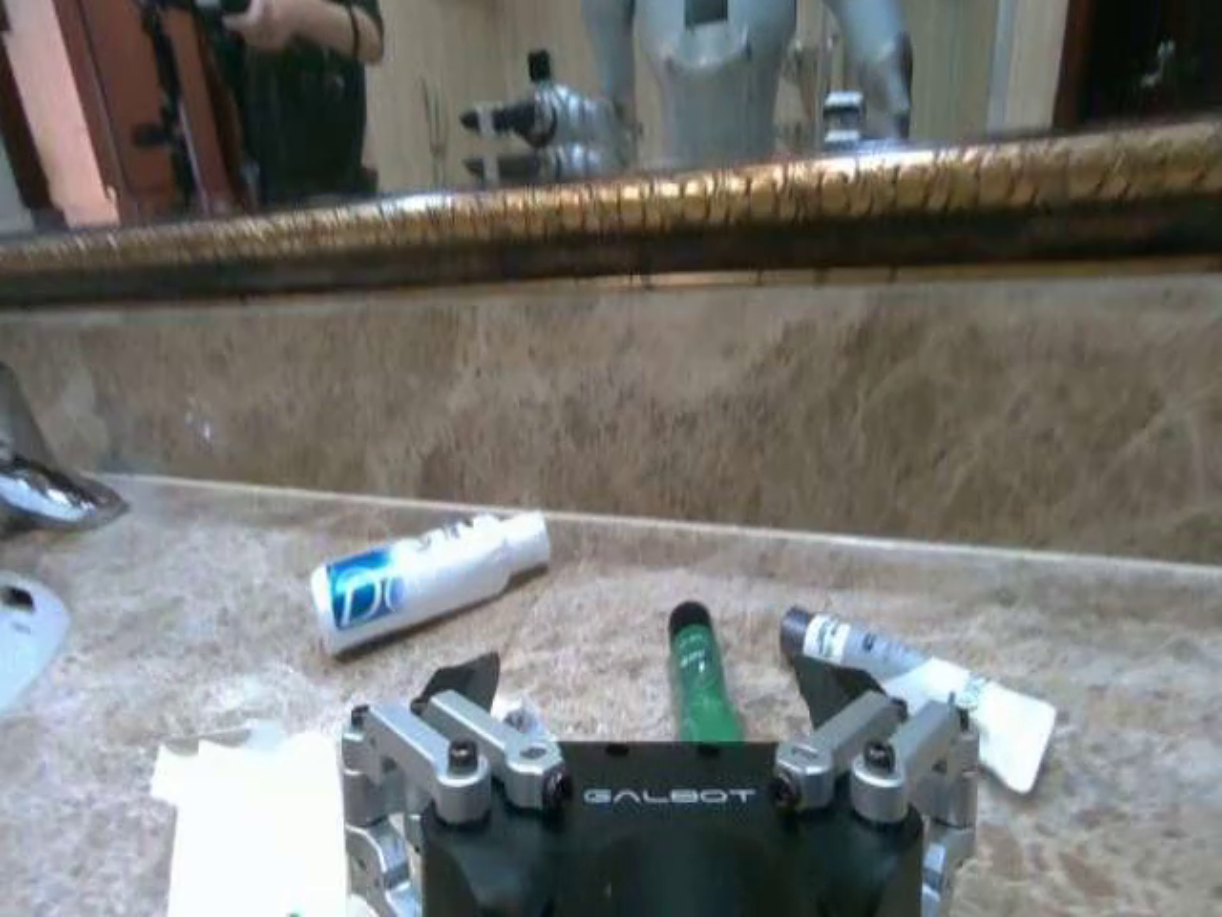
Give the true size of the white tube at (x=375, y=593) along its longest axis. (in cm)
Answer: I make the white tube at (x=375, y=593) about 13.6cm.
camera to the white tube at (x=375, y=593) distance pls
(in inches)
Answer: The depth is 13.9in.
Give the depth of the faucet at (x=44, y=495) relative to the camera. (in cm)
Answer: Looks like 52.7cm.
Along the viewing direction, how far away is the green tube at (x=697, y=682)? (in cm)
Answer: Roughly 27.8cm from the viewpoint.
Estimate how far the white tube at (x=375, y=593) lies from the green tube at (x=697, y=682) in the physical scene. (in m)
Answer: Approximately 0.189m.
